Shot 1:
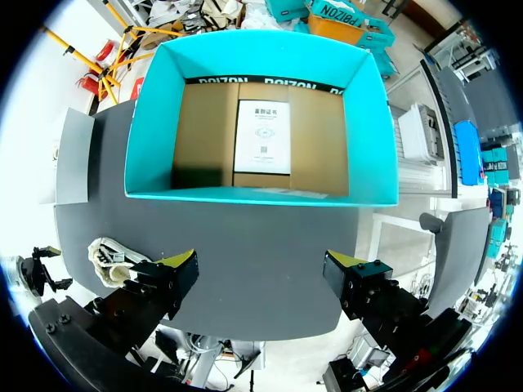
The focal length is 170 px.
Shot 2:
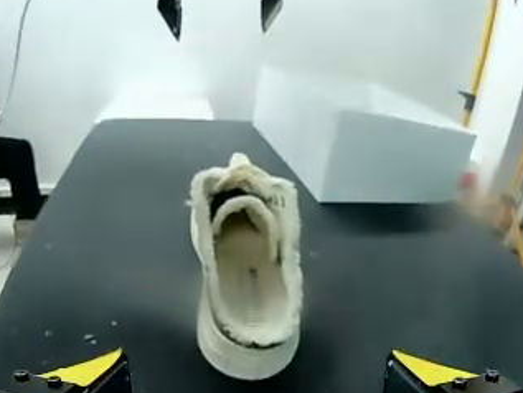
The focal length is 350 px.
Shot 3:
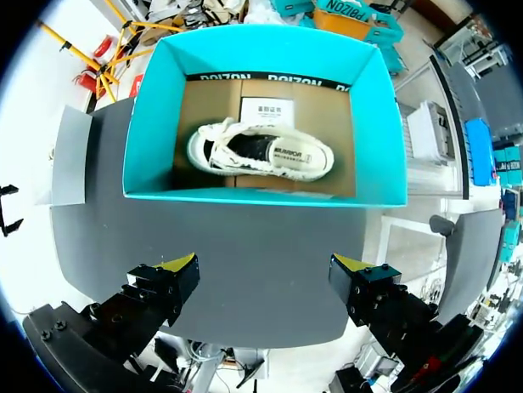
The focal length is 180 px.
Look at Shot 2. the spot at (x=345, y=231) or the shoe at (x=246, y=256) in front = The shoe at (x=246, y=256).
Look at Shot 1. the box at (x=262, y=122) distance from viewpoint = 34.4 centimeters.
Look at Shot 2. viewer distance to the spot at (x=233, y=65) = 161.9 centimeters.
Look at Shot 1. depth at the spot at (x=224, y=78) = 31.9 centimeters.
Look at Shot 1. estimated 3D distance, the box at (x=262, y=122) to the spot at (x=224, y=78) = 14.0 centimeters.
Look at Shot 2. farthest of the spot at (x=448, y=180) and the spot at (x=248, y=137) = The spot at (x=248, y=137).
